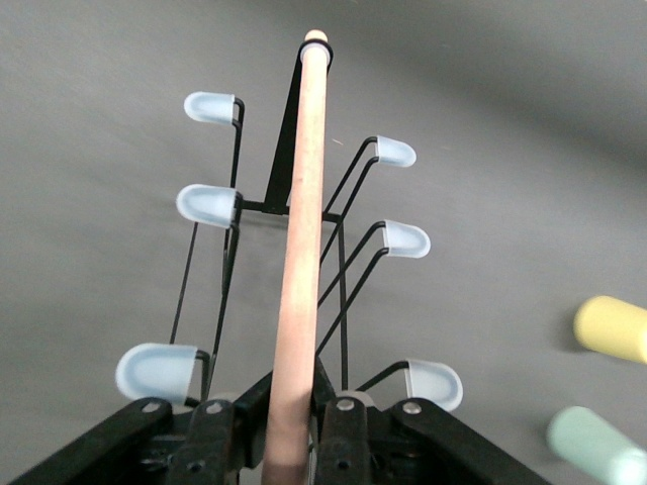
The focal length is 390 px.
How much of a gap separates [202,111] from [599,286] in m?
0.556

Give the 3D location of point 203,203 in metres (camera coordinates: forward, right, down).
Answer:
(0.177, -0.055, -0.020)

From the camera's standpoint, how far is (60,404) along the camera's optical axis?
0.393 m

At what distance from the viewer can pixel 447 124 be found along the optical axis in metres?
0.460

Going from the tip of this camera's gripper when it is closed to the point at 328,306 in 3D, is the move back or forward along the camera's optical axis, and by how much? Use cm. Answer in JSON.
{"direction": "forward", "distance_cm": 28.2}

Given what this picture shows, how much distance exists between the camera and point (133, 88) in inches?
15.16

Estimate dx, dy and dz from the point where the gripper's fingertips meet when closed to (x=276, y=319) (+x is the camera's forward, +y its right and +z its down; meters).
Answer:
(0.270, -0.045, 0.019)

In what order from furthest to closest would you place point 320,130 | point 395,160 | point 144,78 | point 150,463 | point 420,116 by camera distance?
point 420,116
point 144,78
point 395,160
point 320,130
point 150,463

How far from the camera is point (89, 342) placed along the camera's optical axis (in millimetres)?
395

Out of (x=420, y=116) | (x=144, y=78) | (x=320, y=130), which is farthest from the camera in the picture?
(x=420, y=116)

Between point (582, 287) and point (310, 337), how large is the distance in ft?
1.707

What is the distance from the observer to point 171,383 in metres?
0.133

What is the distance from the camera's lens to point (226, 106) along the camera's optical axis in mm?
202

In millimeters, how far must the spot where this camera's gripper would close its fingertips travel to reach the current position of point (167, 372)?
57

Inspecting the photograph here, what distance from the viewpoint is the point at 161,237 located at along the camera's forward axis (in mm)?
402

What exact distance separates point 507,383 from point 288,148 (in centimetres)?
43.6

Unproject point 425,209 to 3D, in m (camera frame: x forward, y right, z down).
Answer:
(0.462, 0.116, -0.044)

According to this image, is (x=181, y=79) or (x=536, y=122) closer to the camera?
(x=181, y=79)

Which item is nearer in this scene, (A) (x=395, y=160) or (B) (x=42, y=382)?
(A) (x=395, y=160)

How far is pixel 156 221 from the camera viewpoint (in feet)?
1.310

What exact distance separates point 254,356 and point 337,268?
134 mm

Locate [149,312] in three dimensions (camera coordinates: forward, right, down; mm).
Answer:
(405, -184, 68)

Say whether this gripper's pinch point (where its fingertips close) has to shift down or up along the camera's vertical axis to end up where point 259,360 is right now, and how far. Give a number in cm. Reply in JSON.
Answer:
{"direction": "down", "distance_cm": 6.4}

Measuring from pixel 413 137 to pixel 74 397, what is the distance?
458 millimetres

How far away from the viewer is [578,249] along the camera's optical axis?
514 mm

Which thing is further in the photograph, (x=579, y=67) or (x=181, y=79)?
(x=579, y=67)

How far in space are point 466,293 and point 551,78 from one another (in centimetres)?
28.9
